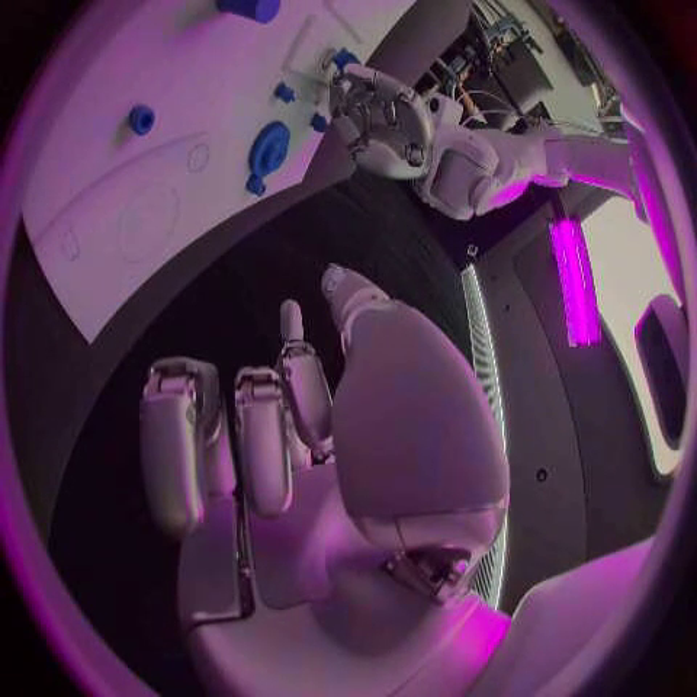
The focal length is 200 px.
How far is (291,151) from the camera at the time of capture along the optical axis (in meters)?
0.241

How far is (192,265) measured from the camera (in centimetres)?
22.8

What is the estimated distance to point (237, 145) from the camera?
14.6cm

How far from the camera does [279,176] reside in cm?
26.6
